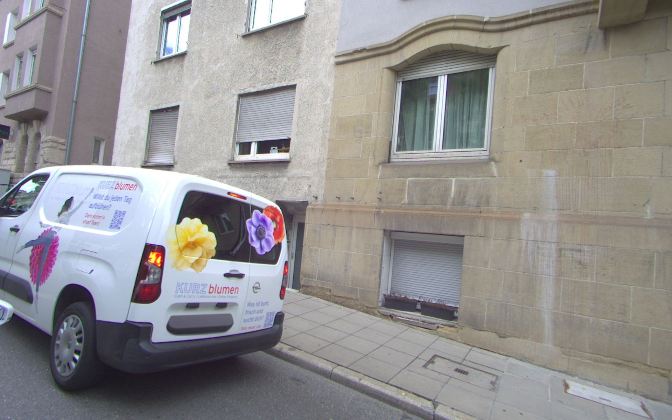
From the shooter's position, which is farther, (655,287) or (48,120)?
(48,120)

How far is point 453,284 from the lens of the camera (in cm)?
599

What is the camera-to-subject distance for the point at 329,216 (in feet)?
22.6

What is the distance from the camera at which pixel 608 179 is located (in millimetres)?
4738

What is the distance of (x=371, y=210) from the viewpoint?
6.45 m

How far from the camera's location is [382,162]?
6547 millimetres

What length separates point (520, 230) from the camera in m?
5.15

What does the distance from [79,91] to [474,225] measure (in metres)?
17.3

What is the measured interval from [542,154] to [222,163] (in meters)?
7.04

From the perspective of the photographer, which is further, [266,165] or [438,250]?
[266,165]

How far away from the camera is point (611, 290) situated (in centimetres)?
455

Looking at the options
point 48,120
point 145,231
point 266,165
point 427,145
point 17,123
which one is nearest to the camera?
point 145,231

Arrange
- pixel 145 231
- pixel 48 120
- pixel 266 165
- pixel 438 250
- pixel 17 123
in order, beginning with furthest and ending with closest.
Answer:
pixel 17 123, pixel 48 120, pixel 266 165, pixel 438 250, pixel 145 231

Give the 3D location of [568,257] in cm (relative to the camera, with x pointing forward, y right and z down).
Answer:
(483, 322, 51)

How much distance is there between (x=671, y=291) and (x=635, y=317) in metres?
0.49

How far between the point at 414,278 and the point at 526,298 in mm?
1864

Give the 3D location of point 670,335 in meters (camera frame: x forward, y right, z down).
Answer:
(4.24, 4.08, 1.37)

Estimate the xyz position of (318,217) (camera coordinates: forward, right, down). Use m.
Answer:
(7.02, -0.39, -0.03)

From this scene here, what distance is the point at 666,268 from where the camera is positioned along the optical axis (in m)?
4.28

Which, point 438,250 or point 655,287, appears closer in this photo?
point 655,287

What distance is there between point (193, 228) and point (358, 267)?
431cm

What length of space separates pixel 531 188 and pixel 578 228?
82 cm

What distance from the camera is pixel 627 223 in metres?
4.56
